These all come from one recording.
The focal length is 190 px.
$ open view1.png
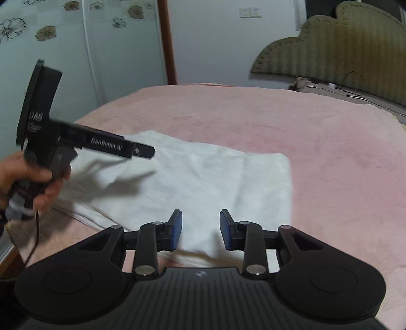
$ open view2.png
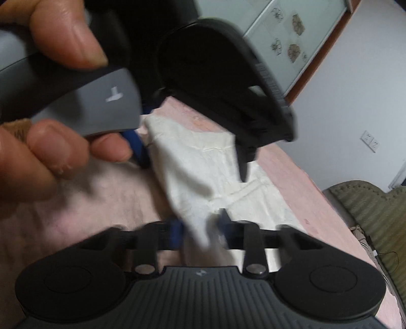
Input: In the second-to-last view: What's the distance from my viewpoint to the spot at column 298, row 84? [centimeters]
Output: about 116.0 cm
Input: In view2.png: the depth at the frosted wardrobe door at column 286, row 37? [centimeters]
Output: about 97.5 cm
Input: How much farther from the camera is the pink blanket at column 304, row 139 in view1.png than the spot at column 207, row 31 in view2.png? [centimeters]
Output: 29.5 cm
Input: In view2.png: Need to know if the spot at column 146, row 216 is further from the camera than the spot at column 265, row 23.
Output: no
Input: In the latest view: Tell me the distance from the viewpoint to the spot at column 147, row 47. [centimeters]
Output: about 8.1 cm
